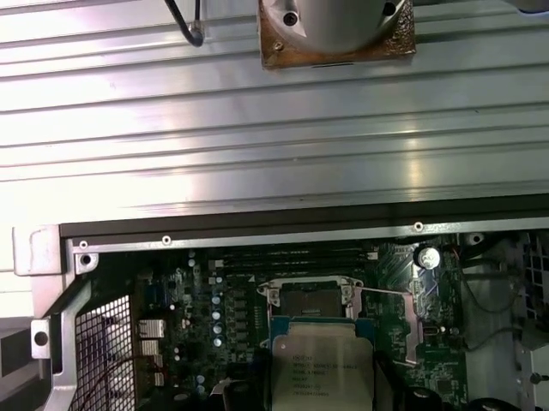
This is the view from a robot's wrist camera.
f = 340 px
Prompt: depth of the surface at 379,307
(A) 32.1 centimeters (B) 21.2 centimeters (C) 14.1 centimeters (D) 9.3 centimeters
Response: (A) 32.1 centimeters

Prompt: In this picture, how far from the camera is the surface at 234,352?
(A) 47.5 centimeters (B) 33.0 centimeters (C) 98.2 centimeters (D) 68.3 centimeters
Response: (B) 33.0 centimeters

Prompt: Say whether the surface at 237,93 is located less than 15 centimeters from the camera that shot this.
(A) No (B) Yes
Response: (A) No

